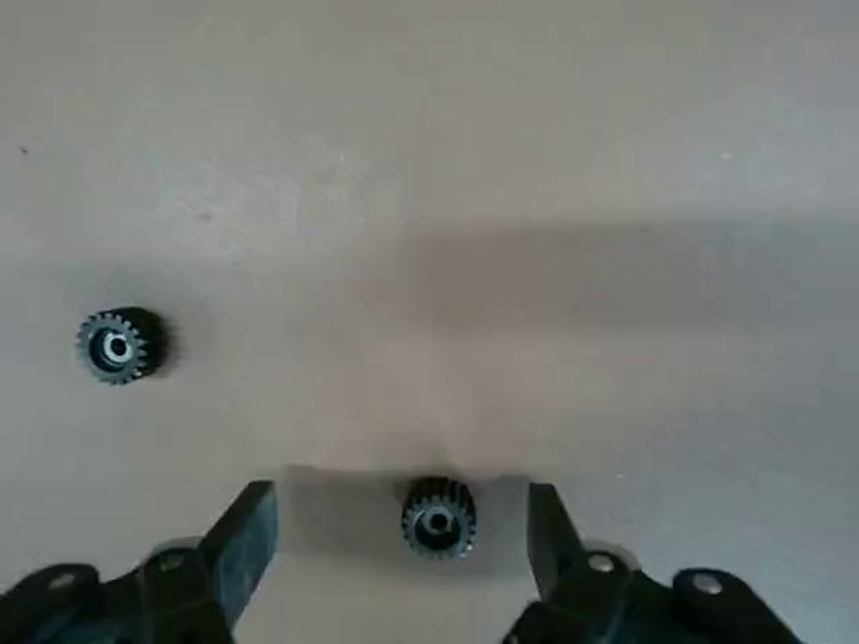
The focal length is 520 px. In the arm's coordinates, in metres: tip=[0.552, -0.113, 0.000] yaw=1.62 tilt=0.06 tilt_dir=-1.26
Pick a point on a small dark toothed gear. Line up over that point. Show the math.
Small dark toothed gear: pixel (439, 513)
Spot straight below the gripper: (404, 498)
Gap right in the image: about 0.011 m
Gap up in the image: about -0.003 m
Image right, in the arm's axes = (cos(yaw), sin(yaw)) = (cos(1.62), sin(1.62)) = (-0.049, 0.999)
Image up, in the arm's axes = (-sin(yaw), cos(yaw)) = (-0.999, -0.049)
Move = gap right * image right + gap up * image up = 0.011 * (-0.049, 0.999) + (-0.003) * (-0.999, -0.049) = (0.002, 0.011) m
Goal = tip + move = (0.552, -0.113) + (0.002, 0.011) = (0.554, -0.102) m
Distance to move = sqrt(0.002^2 + 0.011^2) = 0.011 m
Lined up already (within 0.02 m)? 0.011 < 0.02, so yes
